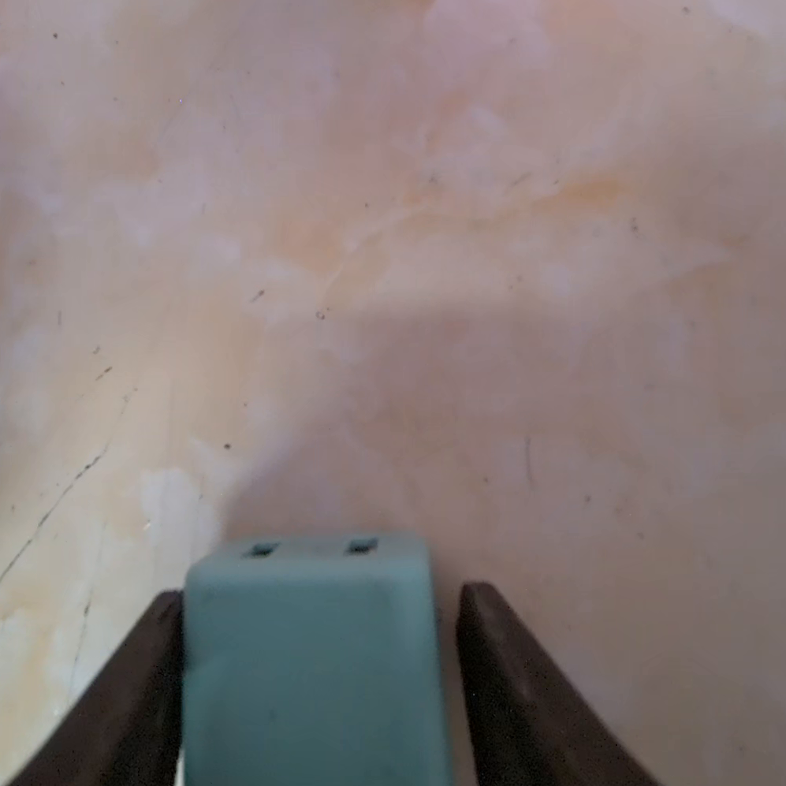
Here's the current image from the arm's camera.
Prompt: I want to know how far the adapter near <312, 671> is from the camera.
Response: 3.1in

